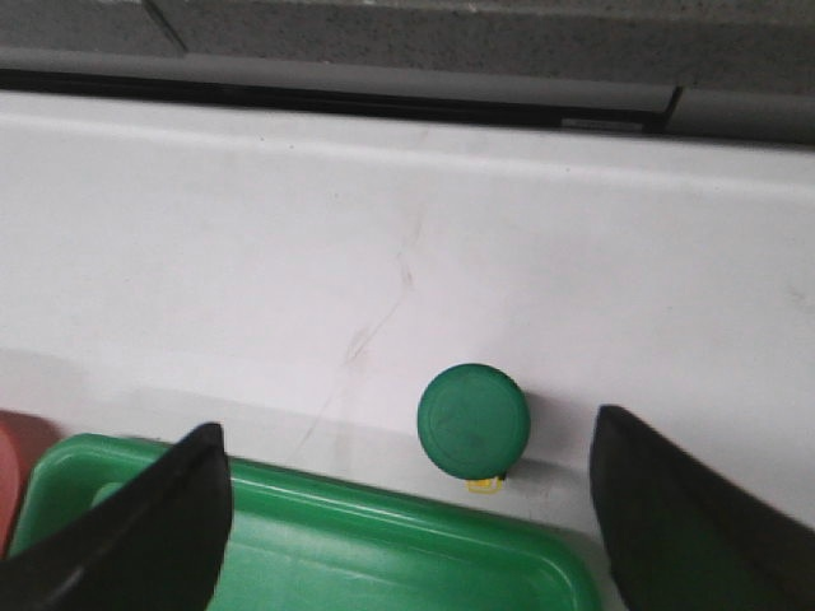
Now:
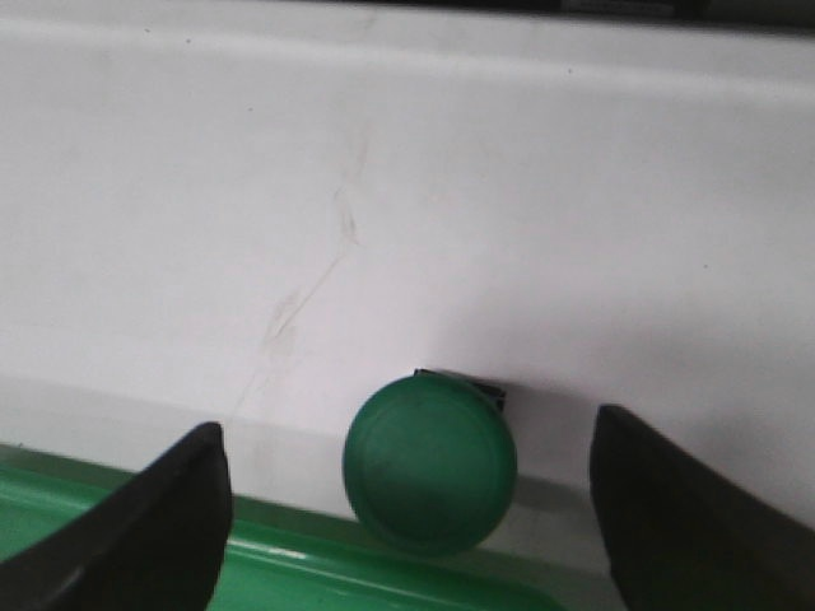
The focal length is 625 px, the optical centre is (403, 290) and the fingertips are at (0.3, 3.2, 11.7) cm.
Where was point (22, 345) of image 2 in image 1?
[162, 365]
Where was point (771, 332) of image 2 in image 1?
[718, 356]
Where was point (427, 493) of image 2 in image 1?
[472, 436]
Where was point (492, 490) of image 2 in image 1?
[514, 436]
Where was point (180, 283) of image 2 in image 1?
[281, 319]
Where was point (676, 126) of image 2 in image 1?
[646, 208]
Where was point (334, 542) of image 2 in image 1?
[395, 499]
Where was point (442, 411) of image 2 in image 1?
[482, 385]
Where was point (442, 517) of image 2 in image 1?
[481, 451]
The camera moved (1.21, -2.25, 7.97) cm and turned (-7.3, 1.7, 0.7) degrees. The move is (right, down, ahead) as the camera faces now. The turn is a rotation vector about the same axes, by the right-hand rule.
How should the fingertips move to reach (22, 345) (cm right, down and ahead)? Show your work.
Same point in image 1: (162, 365)
Lens distortion: small
Corrected for the turn = (162, 365) rotated by (7.3, -1.7, -0.7) degrees = (143, 288)
Disparity in x = 143 - 22 = 121 px
Pixels from centre = 143 - 403 = -260 px
Depth = (focal length × move right - pixels from centre × move ahead) / disparity = (625 × 1.21 - (-260) × 7.97) / 121 = (756.25 - (-2072.2)) / 121 = 2828.45 / 121 = 23.4 cm
Right of the camera ≈ -14.1 cm
Down from the camera ≈ 2.0 cm
From the fingertips = (right, down, depth) - fingertips = (-14.1, 2.0, 23.4) - (0.3, 3.2, 11.7) = (-14.4, -1.2, 11.7) cm
Between the fingers? no
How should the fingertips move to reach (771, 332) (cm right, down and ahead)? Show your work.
Same point in image 1: (718, 356)
Lens distortion: small
Corrected for the turn = (718, 356) rotated by (7.3, -1.7, -0.7) degrees = (694, 272)
Disparity in x = 694 - 771 = -77 px
Pixels from centre = 694 - 403 = 291 px
Depth = (focal length × move right - pixels from centre × move ahead) / disparity = (625 × 1.21 - 291 × 7.97) / (-77) = (756.25 - 2319.27) / (-77) = -1563.02 / (-77) = 20.3 cm
Right of the camera ≈ 11.8 cm
Down from the camera ≈ 1.4 cm
From the fingertips = (right, down, depth) - fingertips = (11.8, 1.4, 20.3) - (0.3, 3.2, 11.7) = (11.5, -1.8, 8.6) cm
Between the fingers? no
